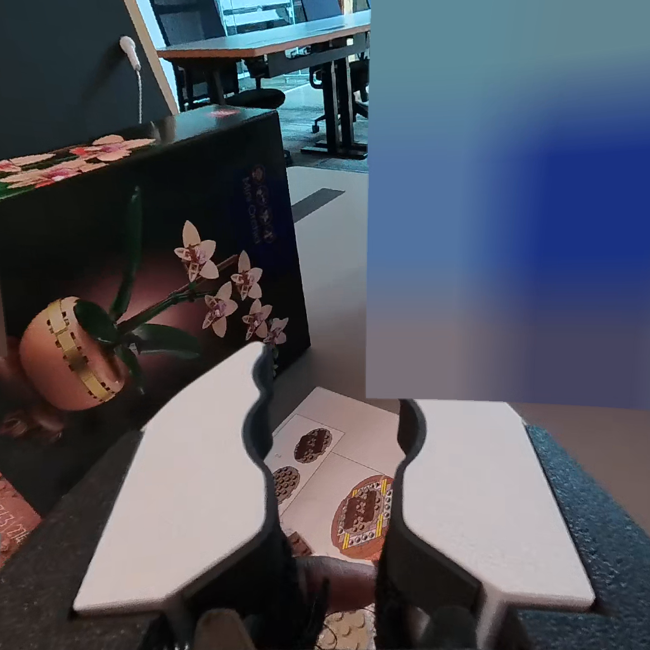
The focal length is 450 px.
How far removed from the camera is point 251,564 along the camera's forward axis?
6.6cm

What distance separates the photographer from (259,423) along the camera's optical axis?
9.7 centimetres

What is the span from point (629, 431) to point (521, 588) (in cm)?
30.0

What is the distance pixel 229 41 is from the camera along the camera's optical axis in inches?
101.97

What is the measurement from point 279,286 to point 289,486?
14.9 cm

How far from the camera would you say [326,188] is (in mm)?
788

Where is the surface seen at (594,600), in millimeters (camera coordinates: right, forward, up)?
(37, 57, -38)

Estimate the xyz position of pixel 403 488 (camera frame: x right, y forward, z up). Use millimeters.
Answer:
(14, 76, -29)

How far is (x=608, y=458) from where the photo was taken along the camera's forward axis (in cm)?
27.9

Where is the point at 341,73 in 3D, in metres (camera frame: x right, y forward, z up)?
(0.118, 3.253, 1.656)

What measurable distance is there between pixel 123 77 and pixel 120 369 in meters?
0.235

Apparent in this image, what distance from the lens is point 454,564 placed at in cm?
6.2

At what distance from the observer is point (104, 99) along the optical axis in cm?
35.0

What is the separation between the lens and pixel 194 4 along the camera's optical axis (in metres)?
2.999

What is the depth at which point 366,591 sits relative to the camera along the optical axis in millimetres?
214
